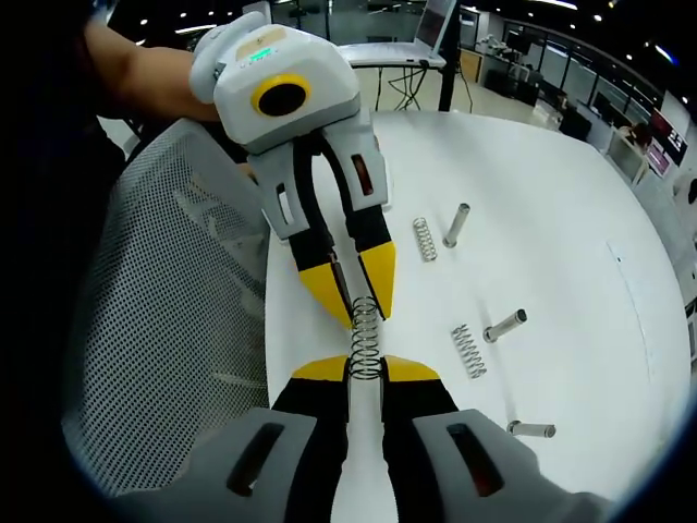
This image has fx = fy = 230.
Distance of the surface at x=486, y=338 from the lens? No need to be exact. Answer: 7 inches.
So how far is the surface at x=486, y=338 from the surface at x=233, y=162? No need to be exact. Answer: 13 inches.
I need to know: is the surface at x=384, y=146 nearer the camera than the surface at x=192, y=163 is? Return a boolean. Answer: False
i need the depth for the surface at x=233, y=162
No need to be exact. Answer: 9 inches.
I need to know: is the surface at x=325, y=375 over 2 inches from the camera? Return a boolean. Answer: True
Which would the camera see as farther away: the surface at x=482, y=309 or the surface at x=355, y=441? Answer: The surface at x=482, y=309.
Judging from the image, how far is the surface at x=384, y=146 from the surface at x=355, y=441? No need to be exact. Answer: 16 inches.
